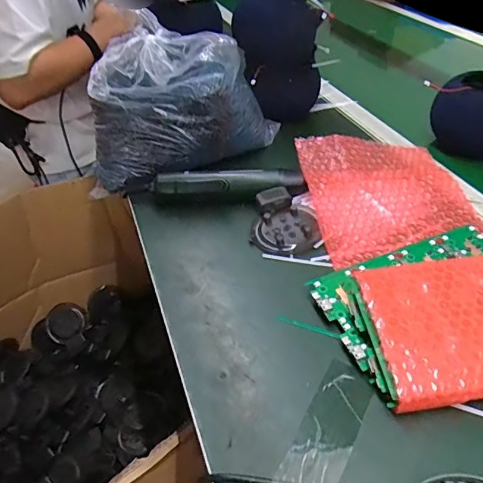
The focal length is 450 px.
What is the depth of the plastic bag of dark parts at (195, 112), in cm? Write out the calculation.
Endpoints: (94, 124), (279, 124)
Actual span ≈ 26.7 cm
Span in the image = 279 − 94 = 185 px
Distance = focal length × actual span ÷ span in the image = 450 × 26.7 ÷ 185 = 64.9 cm
